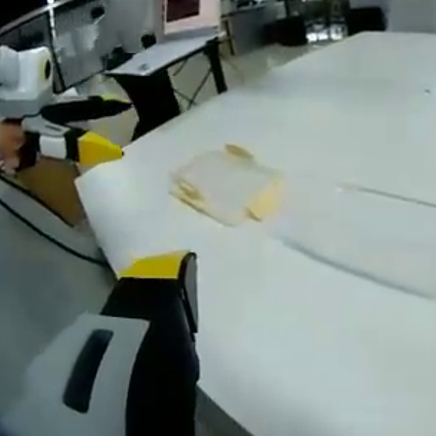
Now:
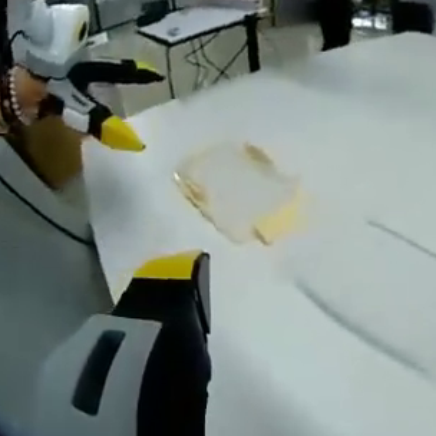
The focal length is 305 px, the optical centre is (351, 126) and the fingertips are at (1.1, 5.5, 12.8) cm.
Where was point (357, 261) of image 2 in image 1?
[345, 219]
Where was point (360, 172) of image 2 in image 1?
[334, 151]
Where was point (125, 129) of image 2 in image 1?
[100, 140]
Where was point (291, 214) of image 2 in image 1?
[279, 194]
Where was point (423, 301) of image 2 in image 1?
[415, 239]
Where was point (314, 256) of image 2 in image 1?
[304, 222]
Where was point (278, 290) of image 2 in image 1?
[277, 254]
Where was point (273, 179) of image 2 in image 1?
[257, 171]
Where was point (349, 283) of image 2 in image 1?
[341, 237]
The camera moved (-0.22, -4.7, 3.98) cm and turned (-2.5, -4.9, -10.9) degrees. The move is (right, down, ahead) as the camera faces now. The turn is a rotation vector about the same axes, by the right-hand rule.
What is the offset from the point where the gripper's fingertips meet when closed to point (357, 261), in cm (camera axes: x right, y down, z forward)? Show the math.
In image 1: (345, 219)
Lens distortion: too large to triangulate
Depth by eye: about 26.9 cm
Right of the camera: about 0.6 cm
Down from the camera: about 12.9 cm
Offset = (right, down, depth) - fingertips = (0.6, 12.9, 26.9) - (1.1, 5.5, 12.8) = (-0.5, 7.4, 14.1) cm
Between the fingers? no
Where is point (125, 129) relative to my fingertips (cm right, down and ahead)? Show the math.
In image 1: (100, 140)
Lens distortion: too large to triangulate
Depth by eye: about 23.5 cm
Right of the camera: about -21.9 cm
Down from the camera: about 0.3 cm
Offset = (right, down, depth) - fingertips = (-21.9, 0.3, 23.5) - (1.1, 5.5, 12.8) = (-23.0, -5.2, 10.7) cm
Between the fingers? no
